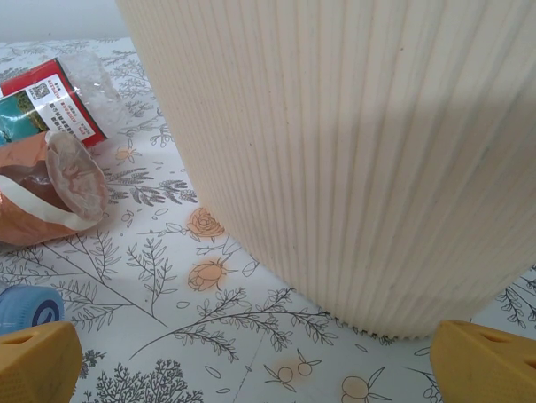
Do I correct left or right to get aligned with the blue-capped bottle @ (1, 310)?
Left.

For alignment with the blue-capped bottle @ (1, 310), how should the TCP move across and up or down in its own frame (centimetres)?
Move the gripper 10.8 cm to the left and 3.1 cm down.

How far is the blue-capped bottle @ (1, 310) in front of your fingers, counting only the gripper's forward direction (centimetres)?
Still 4.5 cm.

